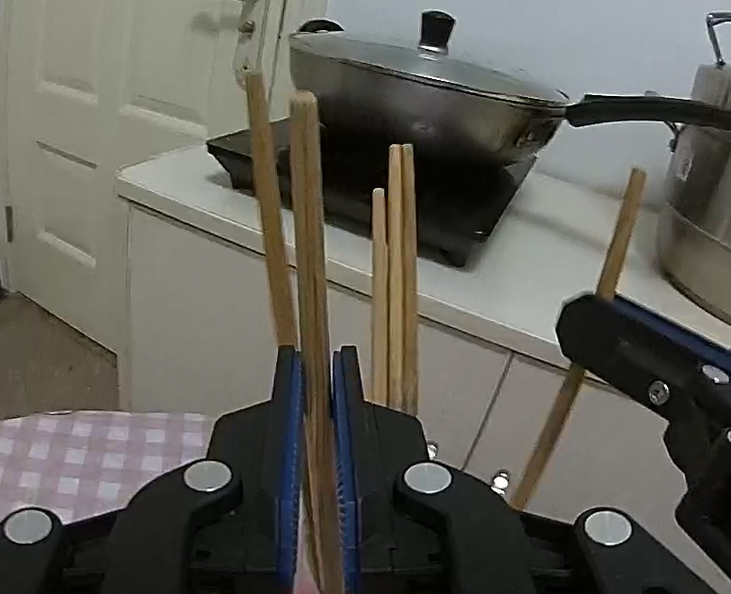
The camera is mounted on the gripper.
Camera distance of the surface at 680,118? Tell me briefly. Approximately 41.7 cm.
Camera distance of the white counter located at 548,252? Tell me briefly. Approximately 56.3 cm.
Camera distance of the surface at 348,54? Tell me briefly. Approximately 51.8 cm.
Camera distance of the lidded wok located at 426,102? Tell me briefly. Approximately 48.8 cm.
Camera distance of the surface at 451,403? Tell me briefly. Approximately 46.4 cm.
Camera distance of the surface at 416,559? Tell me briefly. Approximately 7.1 cm.
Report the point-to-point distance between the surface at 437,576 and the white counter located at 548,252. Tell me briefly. Close to 52.8 cm.
